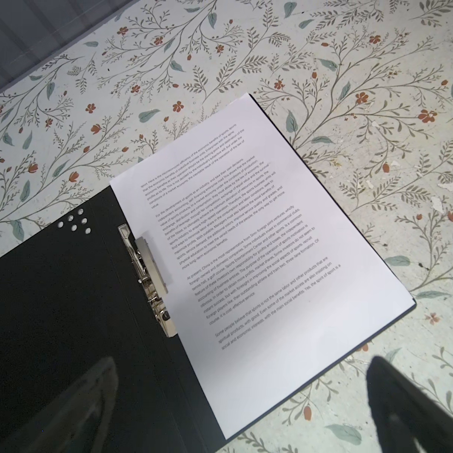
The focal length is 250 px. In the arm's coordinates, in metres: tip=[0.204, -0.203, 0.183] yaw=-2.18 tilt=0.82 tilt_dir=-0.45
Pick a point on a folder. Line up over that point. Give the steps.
Folder: pixel (35, 333)
Where the gripper would land: (267, 342)
Gap right in the picture ≈ -0.269 m
Gap up in the picture ≈ 0.008 m
Picture right, in the arm's axes = (cos(yaw), sin(yaw)) = (cos(-2.18), sin(-2.18)) = (-0.572, -0.820)
Picture up, in the arm's axes = (-sin(yaw), cos(yaw)) = (0.820, -0.572)
Move = gap right × picture right + gap up × picture up = -0.269 × (-0.572, -0.820) + 0.008 × (0.820, -0.572) = (0.160, 0.216) m
Target = tip + move = (0.204, -0.203) + (0.160, 0.216) = (0.364, 0.013) m
Length of the move = √(0.160² + 0.216²) = 0.269 m
Lined up before moving (within 0.02 m)? 0.269 ≥ 0.02, so no
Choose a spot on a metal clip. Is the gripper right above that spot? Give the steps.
Metal clip: pixel (148, 274)
Where the gripper would land: (267, 342)
Gap right in the picture ≈ -0.130 m
Gap up in the picture ≈ 0.066 m
Picture right, in the arm's axes = (cos(yaw), sin(yaw)) = (cos(-2.18), sin(-2.18)) = (-0.572, -0.820)
Picture up, in the arm's axes = (-sin(yaw), cos(yaw)) = (0.820, -0.572)
Move = gap right × picture right + gap up × picture up = -0.130 × (-0.572, -0.820) + 0.066 × (0.820, -0.572) = (0.128, 0.069) m
Target = tip + move = (0.204, -0.203) + (0.128, 0.069) = (0.332, -0.134) m
Length of the move = √(0.128² + 0.069²) = 0.145 m
Lined up (within 0.02 m)? 0.145 ≥ 0.02, so no
